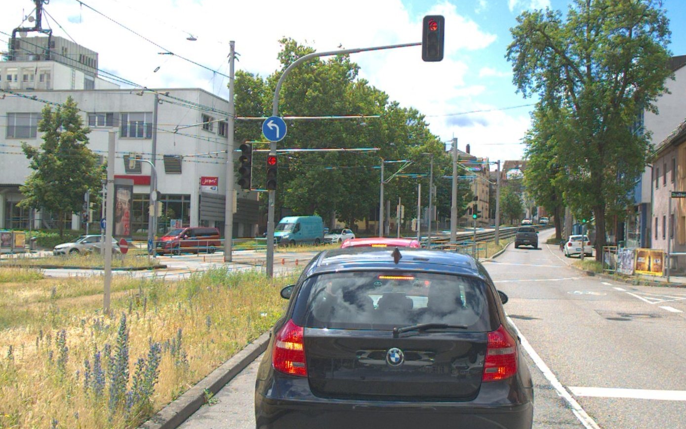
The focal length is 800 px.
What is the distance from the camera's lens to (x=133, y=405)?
242 inches

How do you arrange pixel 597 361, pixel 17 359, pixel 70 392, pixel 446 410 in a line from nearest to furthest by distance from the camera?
pixel 446 410 < pixel 70 392 < pixel 17 359 < pixel 597 361

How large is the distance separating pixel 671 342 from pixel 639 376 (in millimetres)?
3394

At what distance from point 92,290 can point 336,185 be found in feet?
174

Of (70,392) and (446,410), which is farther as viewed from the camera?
(70,392)

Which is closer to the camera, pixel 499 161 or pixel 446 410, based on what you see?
pixel 446 410

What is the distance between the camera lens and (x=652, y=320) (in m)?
15.0

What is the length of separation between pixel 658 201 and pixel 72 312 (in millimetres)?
36972

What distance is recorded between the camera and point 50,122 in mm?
62236

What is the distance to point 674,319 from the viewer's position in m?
15.4

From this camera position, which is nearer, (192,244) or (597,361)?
(597,361)

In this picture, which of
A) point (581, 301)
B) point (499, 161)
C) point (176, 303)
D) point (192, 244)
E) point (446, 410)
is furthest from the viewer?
point (499, 161)

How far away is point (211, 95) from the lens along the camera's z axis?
71.0 metres

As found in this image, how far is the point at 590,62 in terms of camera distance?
37.1m

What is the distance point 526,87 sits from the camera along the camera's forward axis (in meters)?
40.0

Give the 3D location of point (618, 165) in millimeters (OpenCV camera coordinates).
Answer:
(12482, -2132, 35948)

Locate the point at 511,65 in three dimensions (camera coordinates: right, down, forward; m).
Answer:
(8.16, -6.85, 38.61)

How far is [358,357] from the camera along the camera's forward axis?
4.42 meters

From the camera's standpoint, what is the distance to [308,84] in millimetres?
76369

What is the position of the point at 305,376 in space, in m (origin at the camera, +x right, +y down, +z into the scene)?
(-0.21, 0.86, 4.45)

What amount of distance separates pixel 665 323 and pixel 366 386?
11.8 meters

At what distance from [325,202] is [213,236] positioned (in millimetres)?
18337

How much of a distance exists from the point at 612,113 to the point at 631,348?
2658cm
